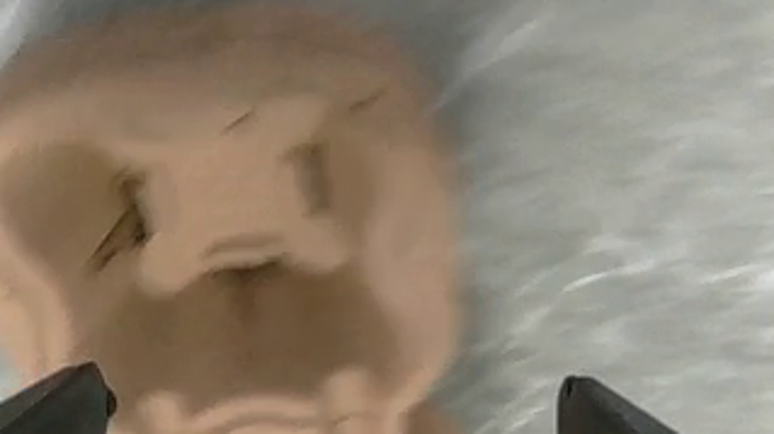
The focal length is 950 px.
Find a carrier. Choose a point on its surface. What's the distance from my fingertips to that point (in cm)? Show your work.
Where the fingertips would meet: at (327, 390), depth ≈ 14.9 cm
Carrier: at (226, 299), depth ≈ 25.3 cm
Forward = object depth - fingertip depth = 25.3 - 14.9 = 10.4 cm
Right of the fingertips ≈ -3.1 cm
Down from the fingertips ≈ -1.2 cm
Total distance = √(forward² + right² + down²) = √(10.4² + (-3.1)² + (-1.2)²) = 10.9 cm
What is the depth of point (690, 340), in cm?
32.7
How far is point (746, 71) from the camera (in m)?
0.266
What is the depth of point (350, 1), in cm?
24.5
